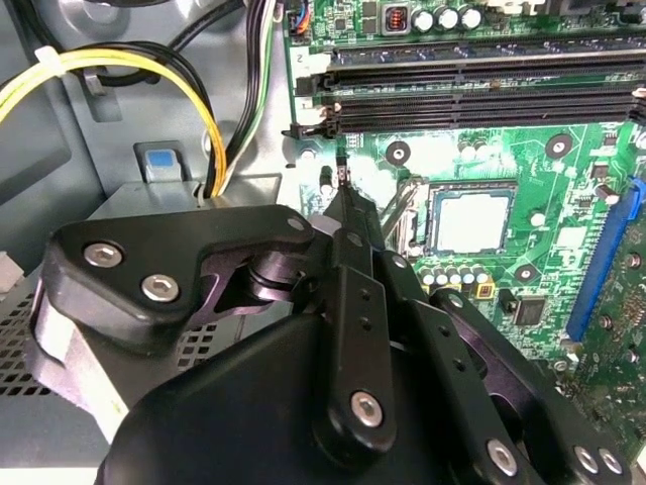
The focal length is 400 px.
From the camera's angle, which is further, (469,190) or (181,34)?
(469,190)

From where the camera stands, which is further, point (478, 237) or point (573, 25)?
point (478, 237)

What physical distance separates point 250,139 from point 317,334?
137 mm

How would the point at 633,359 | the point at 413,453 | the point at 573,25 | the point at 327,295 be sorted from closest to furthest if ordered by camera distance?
the point at 413,453 → the point at 327,295 → the point at 573,25 → the point at 633,359

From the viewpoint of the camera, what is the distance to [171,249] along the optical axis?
83 mm

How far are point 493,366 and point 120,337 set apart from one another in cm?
8.9

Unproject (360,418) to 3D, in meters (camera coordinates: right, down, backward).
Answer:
(0.006, 0.028, -0.063)

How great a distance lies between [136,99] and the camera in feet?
0.626

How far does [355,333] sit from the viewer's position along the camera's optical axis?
0.265 ft

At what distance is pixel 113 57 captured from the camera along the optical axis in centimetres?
11.9

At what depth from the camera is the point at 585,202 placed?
7.90 inches

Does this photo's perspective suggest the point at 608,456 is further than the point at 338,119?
No

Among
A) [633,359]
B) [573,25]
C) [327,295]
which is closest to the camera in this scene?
[327,295]

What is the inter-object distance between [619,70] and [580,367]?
0.170 metres

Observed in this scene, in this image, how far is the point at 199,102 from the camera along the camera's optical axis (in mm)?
144

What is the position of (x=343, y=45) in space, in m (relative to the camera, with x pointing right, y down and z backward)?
(0.009, -0.081, -0.167)

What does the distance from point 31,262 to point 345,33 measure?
16.5cm

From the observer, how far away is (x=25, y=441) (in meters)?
0.090

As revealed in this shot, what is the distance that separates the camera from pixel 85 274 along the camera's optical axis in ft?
0.222

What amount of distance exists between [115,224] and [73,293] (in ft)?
0.062

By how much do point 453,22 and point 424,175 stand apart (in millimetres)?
69

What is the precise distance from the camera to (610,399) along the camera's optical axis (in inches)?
8.40

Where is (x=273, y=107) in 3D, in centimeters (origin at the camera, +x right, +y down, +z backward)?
(-2.3, -6.3, -19.0)
